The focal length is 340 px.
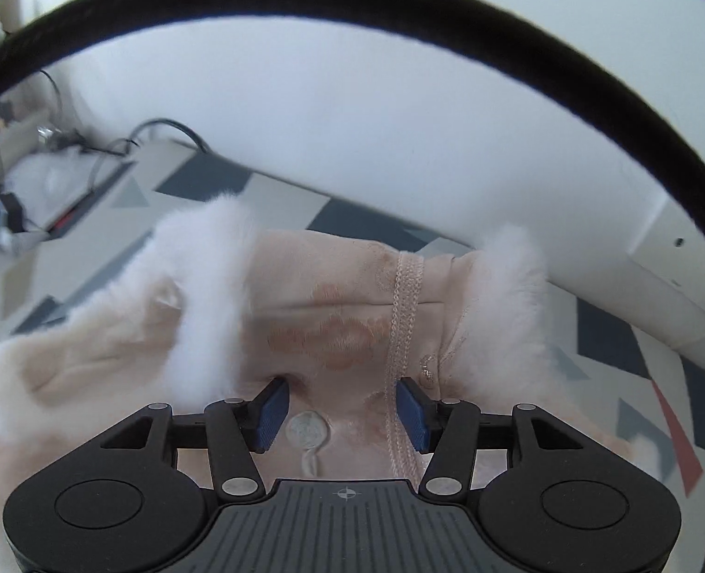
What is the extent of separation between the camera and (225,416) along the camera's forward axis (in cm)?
8.2

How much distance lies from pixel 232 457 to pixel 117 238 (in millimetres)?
351

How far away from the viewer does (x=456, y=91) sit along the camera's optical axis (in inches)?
8.15

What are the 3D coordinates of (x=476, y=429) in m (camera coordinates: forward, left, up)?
(0.076, -0.031, -0.035)

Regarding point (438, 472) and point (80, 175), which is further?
point (80, 175)

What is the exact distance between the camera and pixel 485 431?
7.9 cm

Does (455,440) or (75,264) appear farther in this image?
(75,264)

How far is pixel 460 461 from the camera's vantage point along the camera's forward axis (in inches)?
2.47

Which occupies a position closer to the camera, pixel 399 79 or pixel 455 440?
pixel 455 440

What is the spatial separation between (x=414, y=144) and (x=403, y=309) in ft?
0.500

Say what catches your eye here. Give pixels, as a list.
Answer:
- round button (308, 429)

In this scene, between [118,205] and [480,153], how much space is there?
0.387 m

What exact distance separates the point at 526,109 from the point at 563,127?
0.029 meters

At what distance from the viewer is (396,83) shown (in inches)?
8.61

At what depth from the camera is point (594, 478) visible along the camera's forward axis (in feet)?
0.159

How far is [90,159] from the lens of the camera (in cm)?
37.9

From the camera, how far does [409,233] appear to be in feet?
0.954

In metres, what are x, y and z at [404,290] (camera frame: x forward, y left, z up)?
(0.147, -0.022, -0.002)
